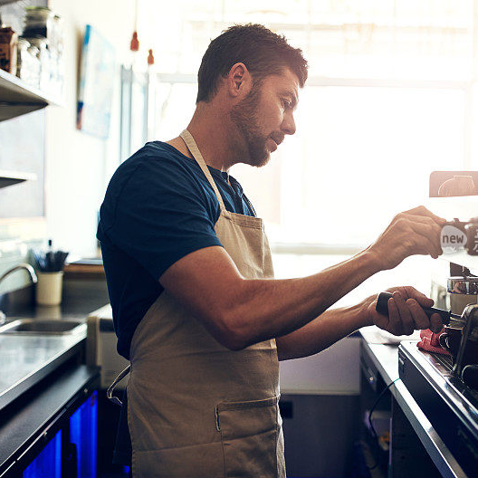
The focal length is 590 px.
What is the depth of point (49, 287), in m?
2.87
